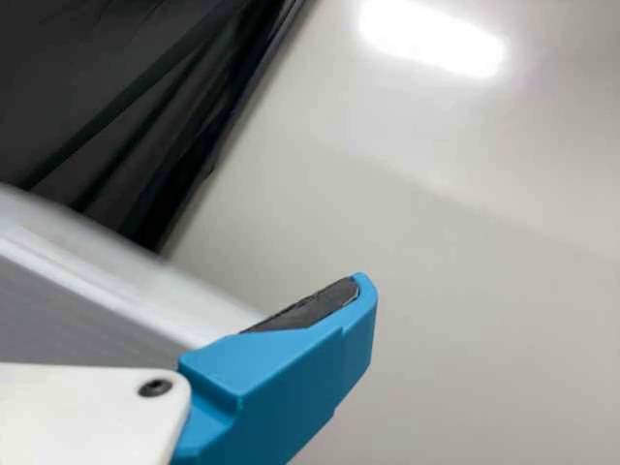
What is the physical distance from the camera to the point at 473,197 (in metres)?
0.568

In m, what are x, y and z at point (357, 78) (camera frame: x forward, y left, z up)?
(0.645, -0.071, 0.225)

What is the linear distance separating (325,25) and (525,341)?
530 millimetres

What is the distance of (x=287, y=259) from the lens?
23.25 inches

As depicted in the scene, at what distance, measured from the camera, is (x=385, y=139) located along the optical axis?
61.1cm

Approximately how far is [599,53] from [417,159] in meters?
0.281

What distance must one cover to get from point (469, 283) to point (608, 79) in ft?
1.084

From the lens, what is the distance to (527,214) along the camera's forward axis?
21.70 inches

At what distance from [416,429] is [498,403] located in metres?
0.098

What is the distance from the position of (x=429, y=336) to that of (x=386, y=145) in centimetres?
26.1

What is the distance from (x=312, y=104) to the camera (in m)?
0.647

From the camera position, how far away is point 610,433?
47.2 centimetres

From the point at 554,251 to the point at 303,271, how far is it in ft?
1.017

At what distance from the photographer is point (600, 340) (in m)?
0.498

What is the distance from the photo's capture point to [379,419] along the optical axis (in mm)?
520

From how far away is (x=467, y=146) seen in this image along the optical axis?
58.7 centimetres

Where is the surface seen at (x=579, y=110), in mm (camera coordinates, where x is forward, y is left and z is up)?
(572, -352, 158)

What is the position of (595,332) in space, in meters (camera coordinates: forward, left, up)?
(0.501, -0.326, -0.115)
